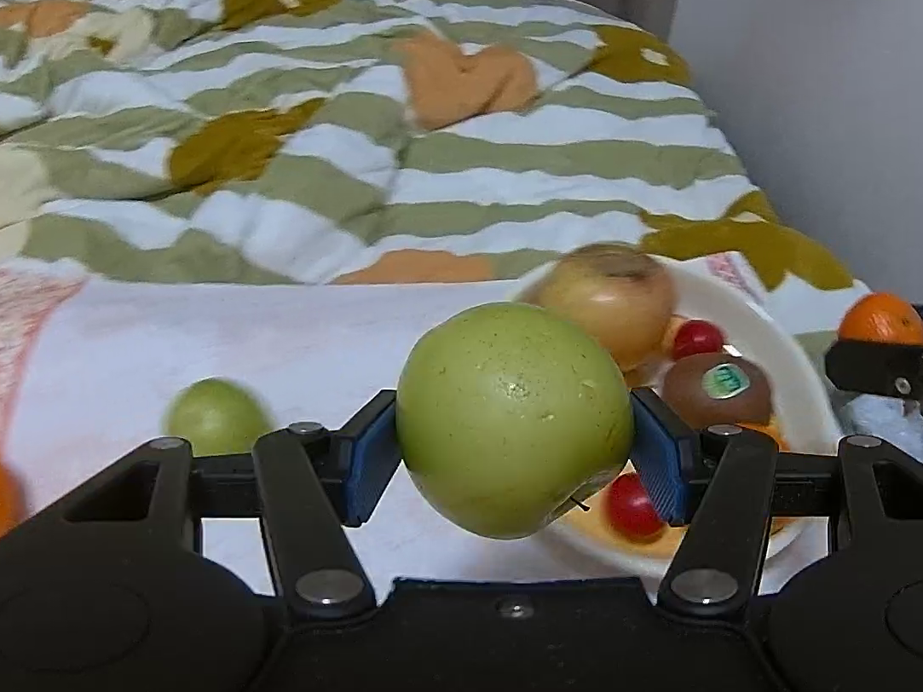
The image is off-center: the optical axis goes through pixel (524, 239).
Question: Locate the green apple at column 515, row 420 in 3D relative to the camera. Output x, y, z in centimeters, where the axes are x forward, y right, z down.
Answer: (12.0, -0.1, 3.1)

